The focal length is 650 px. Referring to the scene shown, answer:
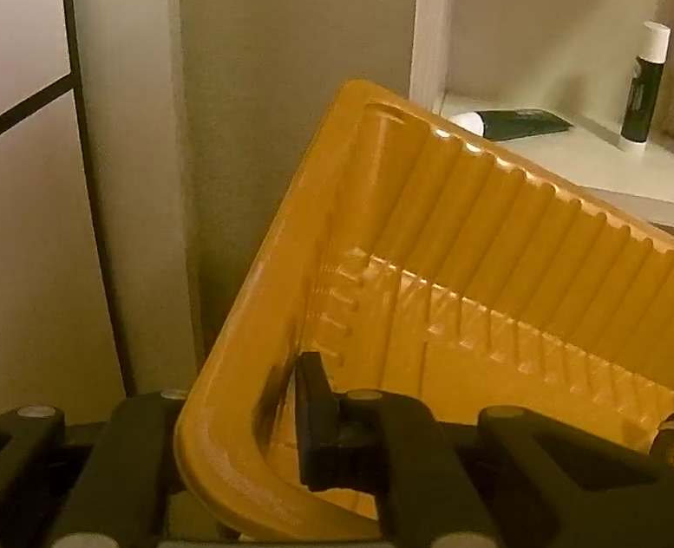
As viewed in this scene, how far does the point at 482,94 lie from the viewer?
0.372 m

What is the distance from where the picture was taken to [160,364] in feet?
1.715

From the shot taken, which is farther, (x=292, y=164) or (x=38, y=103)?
(x=292, y=164)

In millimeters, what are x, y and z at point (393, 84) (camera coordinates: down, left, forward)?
(-117, -36, 391)

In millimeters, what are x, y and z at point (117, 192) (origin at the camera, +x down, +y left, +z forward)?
(-55, 149, 421)

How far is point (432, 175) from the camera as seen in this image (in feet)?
0.889

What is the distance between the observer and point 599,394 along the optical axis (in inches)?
10.99

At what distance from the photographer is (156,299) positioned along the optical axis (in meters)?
0.478

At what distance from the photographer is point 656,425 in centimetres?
27.4

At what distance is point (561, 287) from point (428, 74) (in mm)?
116

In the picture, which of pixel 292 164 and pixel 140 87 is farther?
pixel 292 164

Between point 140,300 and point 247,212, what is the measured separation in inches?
4.19

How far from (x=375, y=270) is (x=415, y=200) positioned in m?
0.035

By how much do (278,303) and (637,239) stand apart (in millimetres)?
210

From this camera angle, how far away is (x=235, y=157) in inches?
17.61

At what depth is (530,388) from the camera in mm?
249

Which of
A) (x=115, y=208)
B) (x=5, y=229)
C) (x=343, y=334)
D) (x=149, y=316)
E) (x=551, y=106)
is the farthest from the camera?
(x=149, y=316)

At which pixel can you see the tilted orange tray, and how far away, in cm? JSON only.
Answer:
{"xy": [510, 266], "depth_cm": 28.8}
